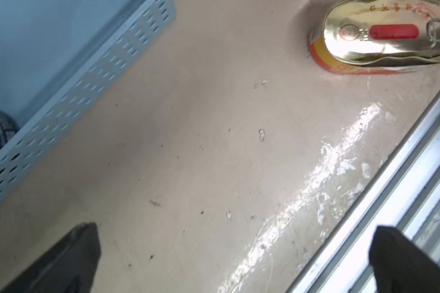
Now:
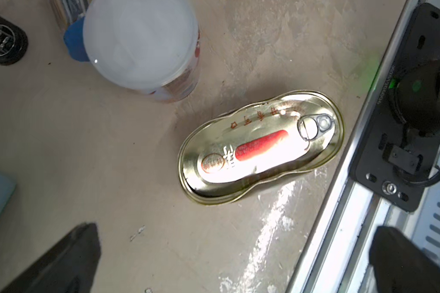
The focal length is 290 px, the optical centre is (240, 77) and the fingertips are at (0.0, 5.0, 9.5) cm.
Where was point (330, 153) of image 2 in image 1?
out of view
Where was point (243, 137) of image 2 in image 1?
[379, 20]
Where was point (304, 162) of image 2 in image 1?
[427, 57]
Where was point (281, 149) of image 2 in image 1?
[409, 40]
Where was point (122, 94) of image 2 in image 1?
out of view
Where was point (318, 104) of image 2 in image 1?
out of view
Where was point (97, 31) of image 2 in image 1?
out of view
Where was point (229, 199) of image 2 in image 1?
[358, 67]
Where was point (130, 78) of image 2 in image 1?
out of view
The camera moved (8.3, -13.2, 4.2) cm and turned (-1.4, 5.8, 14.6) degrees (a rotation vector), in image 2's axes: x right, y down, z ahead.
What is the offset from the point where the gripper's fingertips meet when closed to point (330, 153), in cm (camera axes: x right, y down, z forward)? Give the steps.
In image 1: out of view, so can't triangulate
Depth: about 24.6 cm
Right of the camera: about 7.7 cm
Down from the camera: about 6.1 cm
From the fingertips = (right, down, depth) - fingertips = (7.7, 6.1, 24.6) - (0.0, 5.0, 9.5) = (7.7, 1.1, 15.1) cm
Would closing now pinch that exact spot? no
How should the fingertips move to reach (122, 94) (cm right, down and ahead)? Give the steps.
In image 1: out of view, so can't triangulate
Depth: about 27.2 cm
Right of the camera = (x - centre x) * depth / focal length = (122 - 240) * 27.2 / 290 = -11.1 cm
Down from the camera = (y - centre y) * depth / focal length = (94 - 77) * 27.2 / 290 = 1.6 cm
From the fingertips = (right, down, depth) - fingertips = (-11.1, 1.6, 27.2) - (0.0, 5.0, 9.5) = (-11.1, -3.4, 17.7) cm
Would closing now pinch that exact spot? no
